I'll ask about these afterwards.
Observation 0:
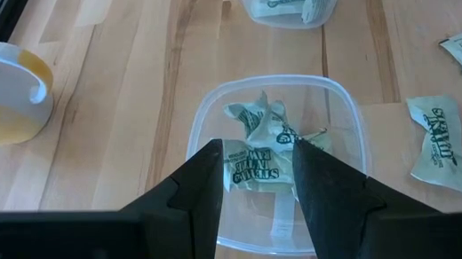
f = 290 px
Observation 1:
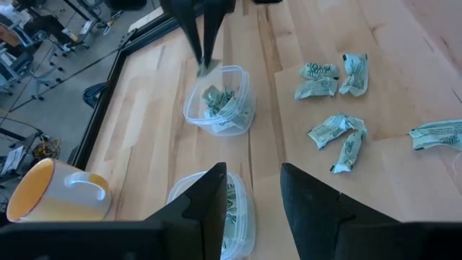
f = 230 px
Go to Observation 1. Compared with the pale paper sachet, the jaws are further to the left in the image.
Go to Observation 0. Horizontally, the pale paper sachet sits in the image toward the right.
